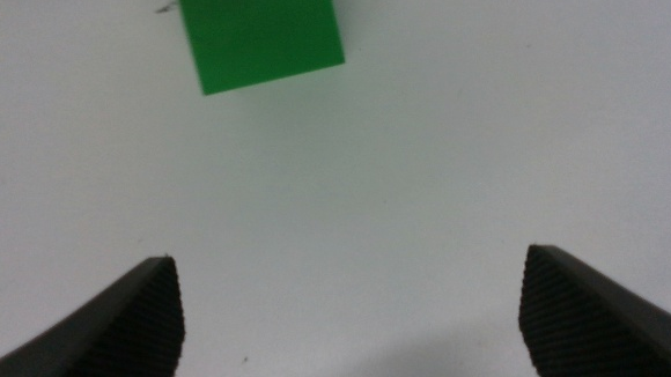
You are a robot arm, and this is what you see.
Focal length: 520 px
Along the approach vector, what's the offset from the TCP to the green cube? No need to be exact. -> 3 inches
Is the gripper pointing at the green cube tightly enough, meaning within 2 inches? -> no
